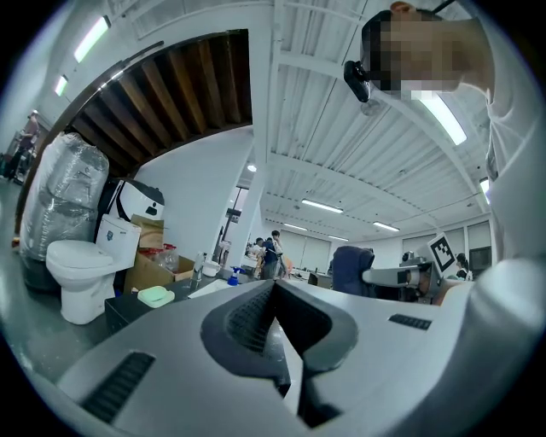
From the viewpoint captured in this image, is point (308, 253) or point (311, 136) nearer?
point (311, 136)

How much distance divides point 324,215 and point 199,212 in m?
3.984

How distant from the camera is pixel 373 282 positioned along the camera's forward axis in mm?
160

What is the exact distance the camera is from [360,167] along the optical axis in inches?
82.21

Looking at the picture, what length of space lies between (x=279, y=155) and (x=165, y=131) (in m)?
1.942

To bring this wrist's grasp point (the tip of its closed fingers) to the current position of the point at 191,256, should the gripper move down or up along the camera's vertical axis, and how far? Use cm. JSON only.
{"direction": "down", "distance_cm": 39.2}

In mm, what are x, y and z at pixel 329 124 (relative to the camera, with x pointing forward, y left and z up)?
(1491, -790, 1310)

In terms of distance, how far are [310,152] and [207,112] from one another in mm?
1758

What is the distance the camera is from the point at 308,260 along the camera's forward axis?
15.568 ft

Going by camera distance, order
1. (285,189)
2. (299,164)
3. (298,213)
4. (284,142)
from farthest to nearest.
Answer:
(298,213)
(285,189)
(299,164)
(284,142)

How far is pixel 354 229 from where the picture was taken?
452.1cm

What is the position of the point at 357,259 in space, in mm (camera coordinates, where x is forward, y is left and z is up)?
(193, -143, -71)

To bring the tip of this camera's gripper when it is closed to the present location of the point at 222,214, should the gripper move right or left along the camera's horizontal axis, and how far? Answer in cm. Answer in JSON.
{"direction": "left", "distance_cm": 60.9}

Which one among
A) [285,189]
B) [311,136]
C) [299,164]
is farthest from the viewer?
[285,189]

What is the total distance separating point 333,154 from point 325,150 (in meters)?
0.173

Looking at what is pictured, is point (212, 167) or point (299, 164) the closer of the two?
point (212, 167)

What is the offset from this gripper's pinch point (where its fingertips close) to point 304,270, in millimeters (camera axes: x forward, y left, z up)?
(4533, -1201, -1998)

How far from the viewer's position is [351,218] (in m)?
4.108

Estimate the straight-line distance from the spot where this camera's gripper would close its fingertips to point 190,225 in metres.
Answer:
1.595

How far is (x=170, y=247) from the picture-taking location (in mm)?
1164

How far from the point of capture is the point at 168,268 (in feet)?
3.423

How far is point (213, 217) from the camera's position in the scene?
56.43 inches

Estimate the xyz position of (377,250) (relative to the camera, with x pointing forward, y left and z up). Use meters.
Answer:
(4.289, -4.201, -1.337)

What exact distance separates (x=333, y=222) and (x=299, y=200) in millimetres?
1646

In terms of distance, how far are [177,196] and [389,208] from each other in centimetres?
475.4

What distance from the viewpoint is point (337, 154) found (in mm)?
2003
